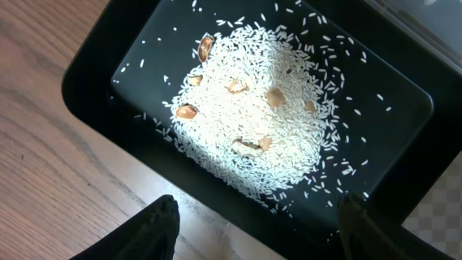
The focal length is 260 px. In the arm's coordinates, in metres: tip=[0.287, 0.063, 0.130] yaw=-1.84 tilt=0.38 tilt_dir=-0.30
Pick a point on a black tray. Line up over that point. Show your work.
Black tray: at (417, 135)
Going straight down, the gripper lands at: (253, 141)
Offset right in the image: about 0.146 m
Offset up in the image: about 0.007 m
Image right, in the arm's axes = (cos(yaw), sin(yaw)) = (cos(-1.84), sin(-1.84)) = (-0.266, -0.964)
Image up, in the arm's axes = (-sin(yaw), cos(yaw)) = (0.964, -0.266)
Move = offset right * image right + offset up * image up = 0.146 * (-0.266, -0.964) + 0.007 * (0.964, -0.266) = (-0.032, -0.143) m
Goal = tip + move = (0.287, 0.063) + (-0.032, -0.143) = (0.255, -0.080) m
Length of the move = sqrt((-0.032)^2 + (-0.143)^2) = 0.147 m
Lined up to begin with (within 0.02 m)? 0.147 >= 0.02, so no
